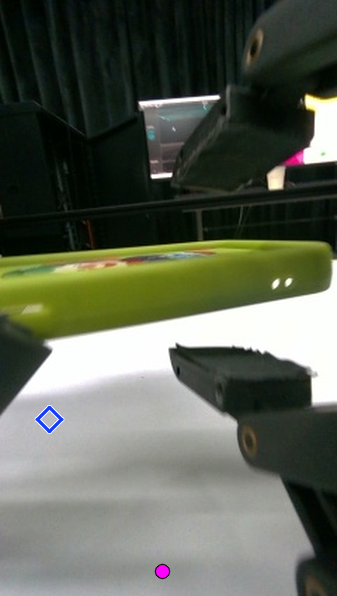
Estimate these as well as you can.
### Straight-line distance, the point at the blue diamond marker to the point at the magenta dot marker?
approx. 104 millimetres

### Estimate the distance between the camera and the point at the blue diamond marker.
approx. 177 millimetres

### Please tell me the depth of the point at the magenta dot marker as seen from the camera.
approx. 99 millimetres

